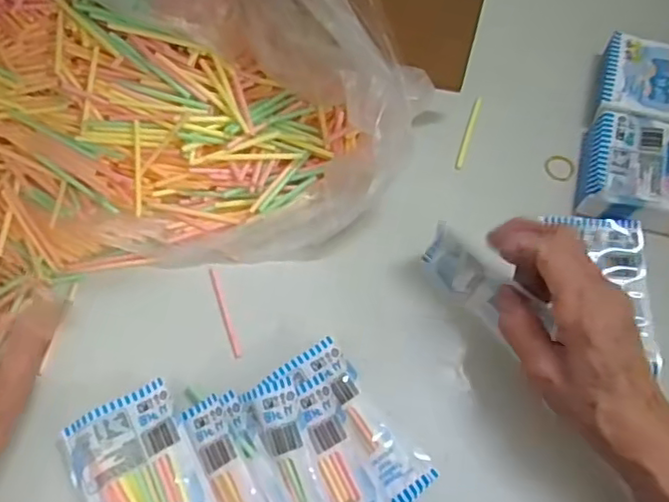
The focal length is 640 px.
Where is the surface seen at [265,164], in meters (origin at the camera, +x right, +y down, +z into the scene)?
(-0.046, -0.058, 0.429)

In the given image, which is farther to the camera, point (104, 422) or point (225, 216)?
point (225, 216)

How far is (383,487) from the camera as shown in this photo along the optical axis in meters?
0.35

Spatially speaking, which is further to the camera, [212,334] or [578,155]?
[578,155]

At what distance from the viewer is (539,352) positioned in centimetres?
33.4

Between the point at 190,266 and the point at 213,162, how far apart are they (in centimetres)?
7.2

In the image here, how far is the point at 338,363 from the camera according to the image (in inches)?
15.32

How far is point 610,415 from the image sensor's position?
313 mm

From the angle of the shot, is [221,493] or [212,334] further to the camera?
[212,334]

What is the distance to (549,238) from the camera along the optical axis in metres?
0.33

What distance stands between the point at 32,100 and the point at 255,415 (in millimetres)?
258

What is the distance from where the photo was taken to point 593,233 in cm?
43.4

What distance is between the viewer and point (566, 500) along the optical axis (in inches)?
15.04

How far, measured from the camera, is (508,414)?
1.377 feet

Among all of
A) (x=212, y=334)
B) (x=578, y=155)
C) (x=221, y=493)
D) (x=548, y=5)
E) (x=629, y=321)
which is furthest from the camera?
(x=548, y=5)

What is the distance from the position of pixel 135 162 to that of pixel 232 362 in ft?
0.48

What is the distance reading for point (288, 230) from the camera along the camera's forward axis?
416 mm

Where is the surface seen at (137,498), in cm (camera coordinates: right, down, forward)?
(-11.0, 13.8, 36.0)

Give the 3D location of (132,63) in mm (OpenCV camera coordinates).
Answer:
(-133, -124, 423)

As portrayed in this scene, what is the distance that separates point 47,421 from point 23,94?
0.21 metres

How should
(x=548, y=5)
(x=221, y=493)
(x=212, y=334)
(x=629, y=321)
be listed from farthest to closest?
(x=548, y=5) → (x=212, y=334) → (x=221, y=493) → (x=629, y=321)

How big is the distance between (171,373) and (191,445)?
0.05 meters

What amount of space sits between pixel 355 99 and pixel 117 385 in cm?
23.3
